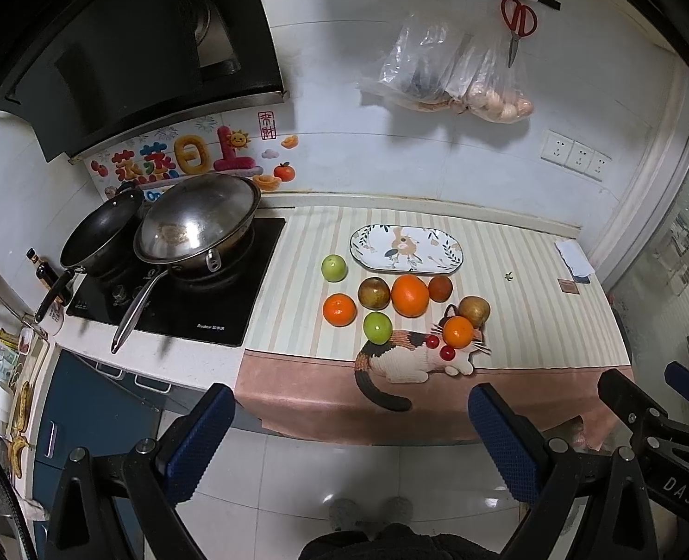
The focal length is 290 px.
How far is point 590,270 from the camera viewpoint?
581mm

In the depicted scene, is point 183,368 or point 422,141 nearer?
point 183,368

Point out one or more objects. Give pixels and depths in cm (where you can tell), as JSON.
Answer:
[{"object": "dark pan", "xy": [101, 235]}, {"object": "empty oval flowered plate", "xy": [406, 247], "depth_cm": 61.7}, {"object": "black stove", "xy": [178, 292], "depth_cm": 52.9}, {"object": "steel wok", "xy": [198, 229], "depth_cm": 46.8}, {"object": "striped cloth", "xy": [534, 311], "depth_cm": 49.9}]

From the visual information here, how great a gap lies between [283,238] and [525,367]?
564 mm

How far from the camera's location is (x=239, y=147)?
58.1cm

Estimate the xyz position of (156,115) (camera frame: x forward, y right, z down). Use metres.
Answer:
(0.421, -0.389, -0.350)

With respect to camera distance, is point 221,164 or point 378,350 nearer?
point 378,350

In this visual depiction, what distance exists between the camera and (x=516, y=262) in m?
0.586

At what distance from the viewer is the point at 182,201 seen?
494 millimetres

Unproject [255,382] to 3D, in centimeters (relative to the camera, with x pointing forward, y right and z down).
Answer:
(40.8, -13.9, 15.7)

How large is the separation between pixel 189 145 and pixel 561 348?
953 mm

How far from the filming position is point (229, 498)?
33.96 inches

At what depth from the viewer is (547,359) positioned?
0.426m

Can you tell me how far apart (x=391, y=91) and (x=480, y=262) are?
40.4 cm

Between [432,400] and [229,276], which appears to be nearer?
[432,400]

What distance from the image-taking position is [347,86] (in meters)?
0.461

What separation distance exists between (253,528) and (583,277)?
4.799ft

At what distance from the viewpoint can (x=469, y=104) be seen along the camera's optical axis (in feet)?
1.242
